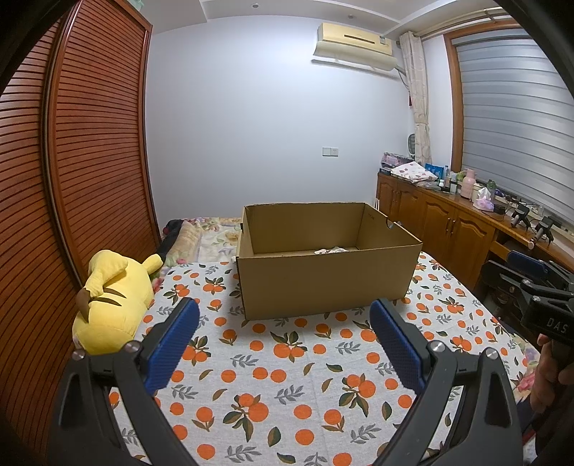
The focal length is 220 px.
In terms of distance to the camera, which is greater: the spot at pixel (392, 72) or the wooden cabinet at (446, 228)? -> spot at pixel (392, 72)
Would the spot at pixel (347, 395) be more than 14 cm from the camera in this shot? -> yes
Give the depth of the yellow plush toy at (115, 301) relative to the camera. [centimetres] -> 42.5
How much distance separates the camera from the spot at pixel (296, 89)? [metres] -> 1.799
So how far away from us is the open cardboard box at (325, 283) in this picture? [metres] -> 0.327
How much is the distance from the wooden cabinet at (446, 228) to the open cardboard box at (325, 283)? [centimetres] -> 154.4
